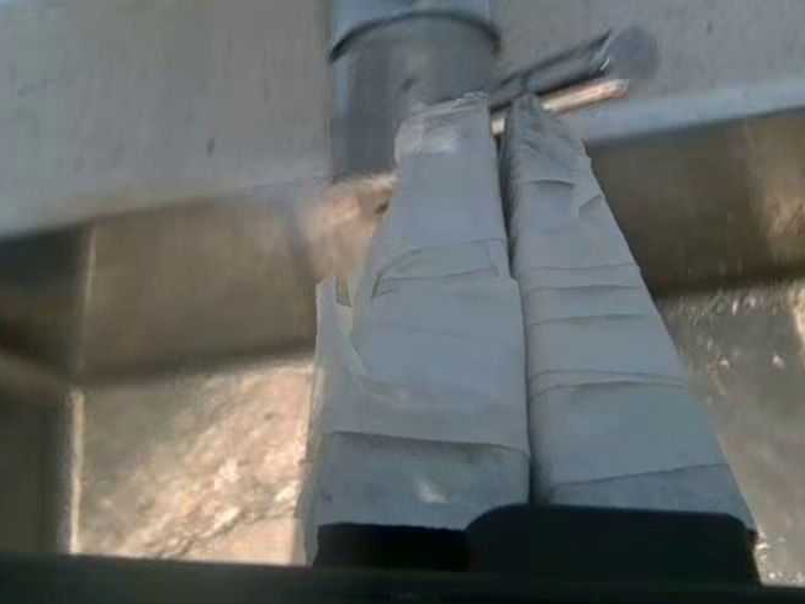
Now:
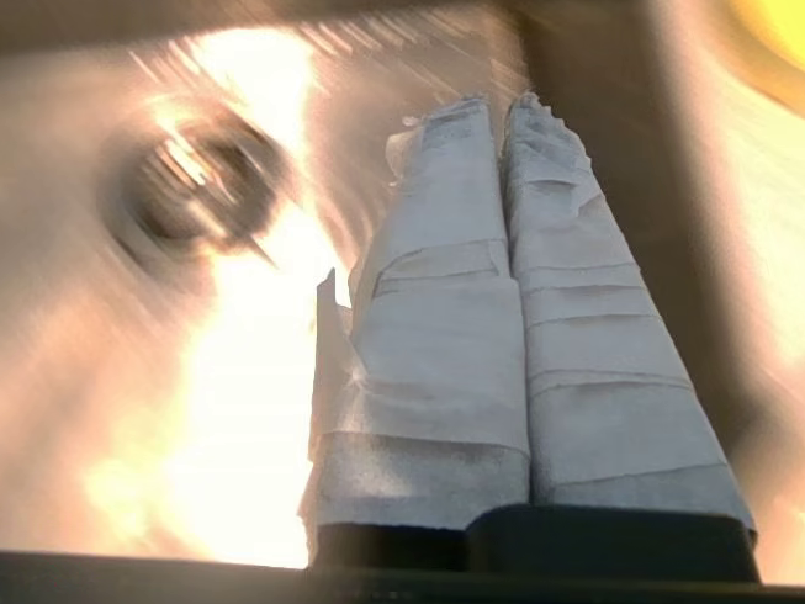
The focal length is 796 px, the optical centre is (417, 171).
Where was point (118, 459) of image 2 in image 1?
out of view
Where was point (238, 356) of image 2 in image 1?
out of view
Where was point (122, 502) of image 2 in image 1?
out of view
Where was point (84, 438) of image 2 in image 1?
out of view
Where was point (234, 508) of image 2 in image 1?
out of view
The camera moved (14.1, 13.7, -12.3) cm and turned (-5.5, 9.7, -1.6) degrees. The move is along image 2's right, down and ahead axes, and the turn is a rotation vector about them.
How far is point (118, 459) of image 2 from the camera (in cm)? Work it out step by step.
In image 1: out of view, so can't triangulate
Depth ≈ 51.3 cm
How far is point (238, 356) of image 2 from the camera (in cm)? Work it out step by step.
In image 1: out of view, so can't triangulate
Depth ≈ 53.9 cm
